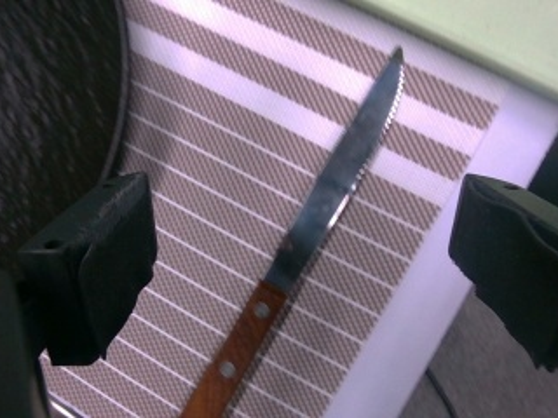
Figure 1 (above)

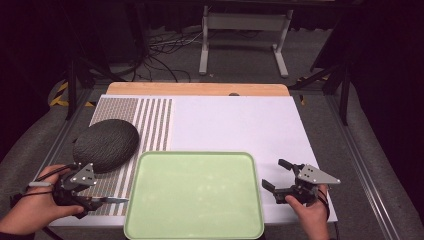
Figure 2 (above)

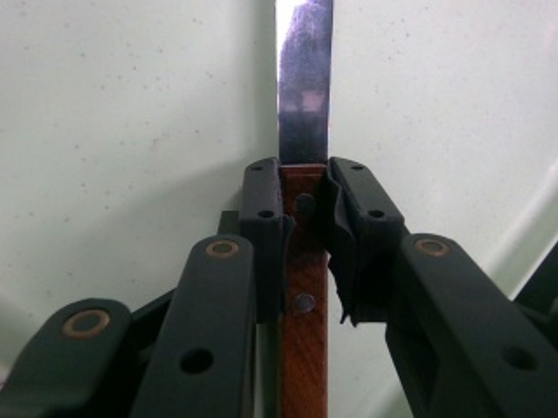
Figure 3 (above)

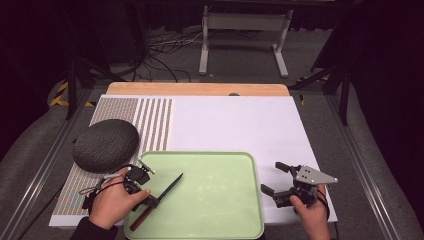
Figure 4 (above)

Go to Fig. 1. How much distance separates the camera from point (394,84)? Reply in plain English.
I'd say 6.0 inches.
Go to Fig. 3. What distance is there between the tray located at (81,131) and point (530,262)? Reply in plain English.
6.5 inches or so.
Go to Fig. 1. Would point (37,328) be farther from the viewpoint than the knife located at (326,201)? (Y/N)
N
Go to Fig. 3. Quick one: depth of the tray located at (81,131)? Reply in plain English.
3.5 inches or so.
